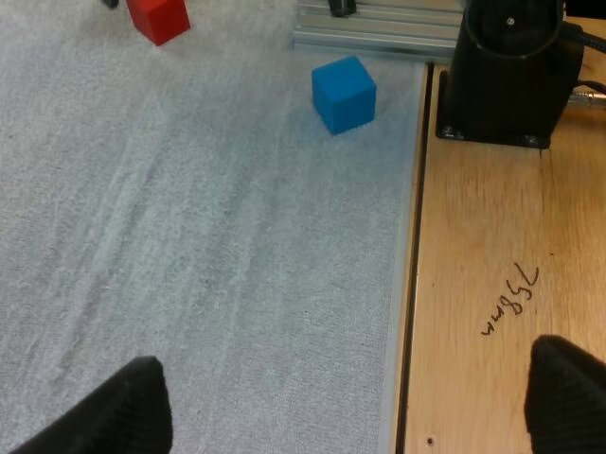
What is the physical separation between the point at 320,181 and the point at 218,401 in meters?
0.190

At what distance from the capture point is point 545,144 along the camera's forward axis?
1.560 feet

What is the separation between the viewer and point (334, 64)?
48.3 cm

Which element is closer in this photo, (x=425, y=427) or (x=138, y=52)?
(x=425, y=427)

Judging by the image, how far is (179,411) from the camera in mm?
374

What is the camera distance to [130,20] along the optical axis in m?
0.579

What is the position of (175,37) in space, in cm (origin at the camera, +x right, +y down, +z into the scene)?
(-13.6, -19.5, 56.4)

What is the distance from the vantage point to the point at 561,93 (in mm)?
434

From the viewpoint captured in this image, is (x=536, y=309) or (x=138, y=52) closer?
(x=536, y=309)

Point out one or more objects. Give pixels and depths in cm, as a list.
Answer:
- blue cube (343, 93): 46.8 cm

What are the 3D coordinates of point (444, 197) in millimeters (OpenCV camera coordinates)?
(102, -32, 455)

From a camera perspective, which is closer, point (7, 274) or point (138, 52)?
point (7, 274)

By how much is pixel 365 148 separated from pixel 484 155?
9.8 centimetres

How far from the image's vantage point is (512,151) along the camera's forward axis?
476 millimetres

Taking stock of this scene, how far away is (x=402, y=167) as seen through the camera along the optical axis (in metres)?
0.472

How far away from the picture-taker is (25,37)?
0.562m

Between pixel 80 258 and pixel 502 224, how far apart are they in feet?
1.046

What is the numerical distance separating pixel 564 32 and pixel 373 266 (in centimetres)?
21.0
